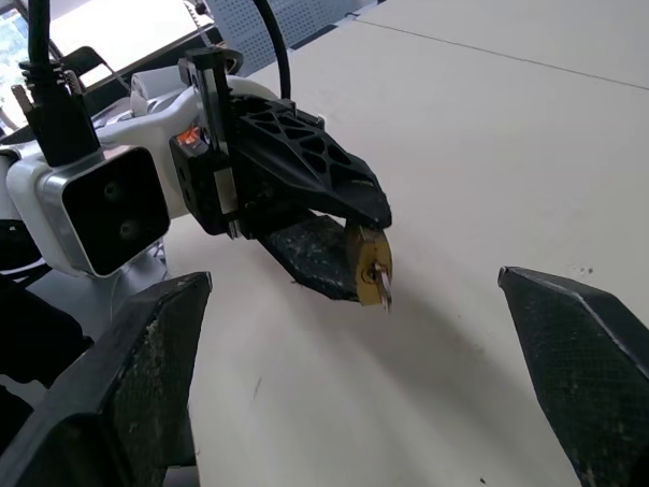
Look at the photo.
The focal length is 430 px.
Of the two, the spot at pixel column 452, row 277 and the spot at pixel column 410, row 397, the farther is the spot at pixel column 452, row 277.
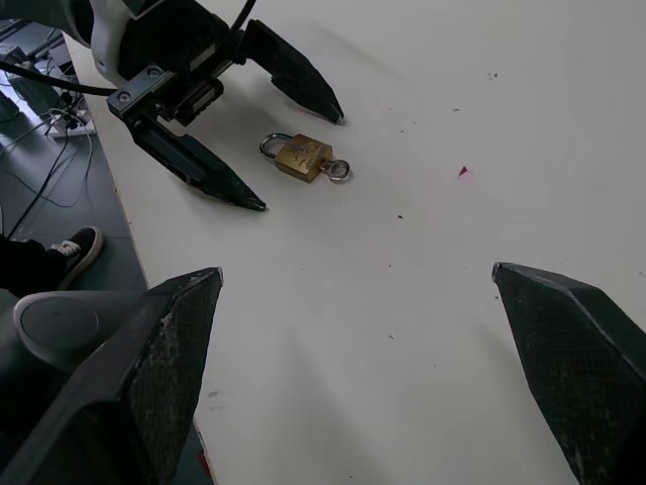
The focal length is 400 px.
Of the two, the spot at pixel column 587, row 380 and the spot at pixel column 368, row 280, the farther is the spot at pixel column 368, row 280.
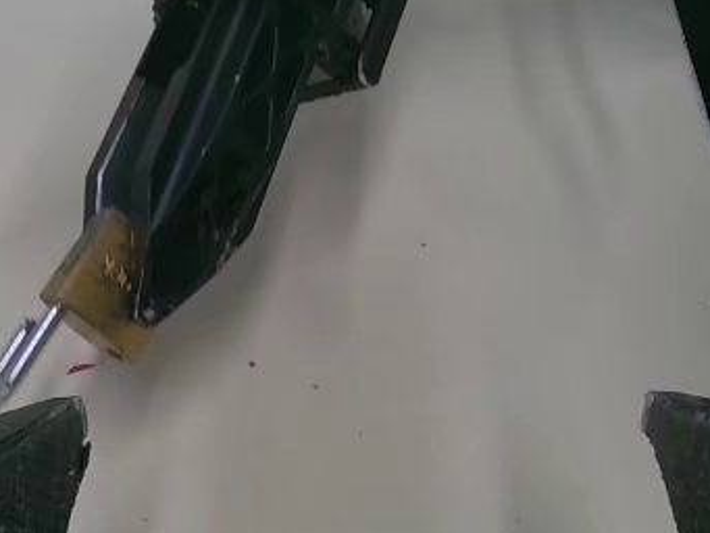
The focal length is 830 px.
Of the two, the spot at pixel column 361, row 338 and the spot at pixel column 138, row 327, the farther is the spot at pixel column 361, row 338.
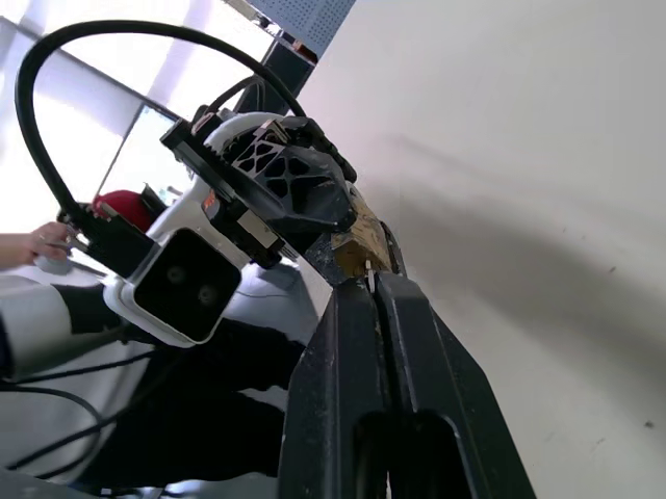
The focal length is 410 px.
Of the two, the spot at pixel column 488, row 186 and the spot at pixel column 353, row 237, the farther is the spot at pixel column 488, row 186.
